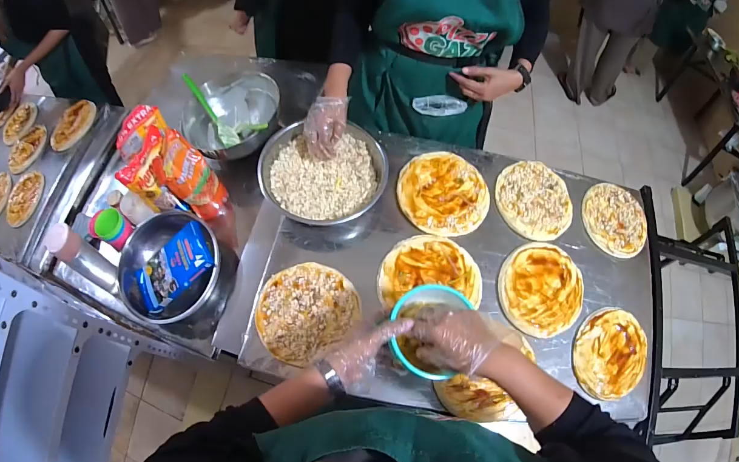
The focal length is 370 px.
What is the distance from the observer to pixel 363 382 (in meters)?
0.484

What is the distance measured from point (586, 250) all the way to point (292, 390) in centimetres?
69.4

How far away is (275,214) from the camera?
0.780m

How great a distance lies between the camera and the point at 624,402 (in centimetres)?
60.6

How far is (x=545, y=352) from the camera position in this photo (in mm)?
672

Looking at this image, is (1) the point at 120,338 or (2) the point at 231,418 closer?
(2) the point at 231,418

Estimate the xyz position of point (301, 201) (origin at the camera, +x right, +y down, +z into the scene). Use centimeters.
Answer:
(-13.9, -5.9, 75.7)

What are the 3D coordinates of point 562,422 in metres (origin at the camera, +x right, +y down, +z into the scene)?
(0.236, 0.240, 0.368)

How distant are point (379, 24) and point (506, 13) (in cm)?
26.8

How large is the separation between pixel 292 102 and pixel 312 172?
0.348 meters

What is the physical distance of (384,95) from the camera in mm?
827

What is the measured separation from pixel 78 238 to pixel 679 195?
2.745 meters

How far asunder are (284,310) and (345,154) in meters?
0.358

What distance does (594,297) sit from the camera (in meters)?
0.714

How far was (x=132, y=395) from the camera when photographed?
1286 millimetres

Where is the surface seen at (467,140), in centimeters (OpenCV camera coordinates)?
(25.8, -23.4, 93.5)

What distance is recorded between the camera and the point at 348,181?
783mm

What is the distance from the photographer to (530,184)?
2.624 ft

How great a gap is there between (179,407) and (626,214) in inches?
65.50
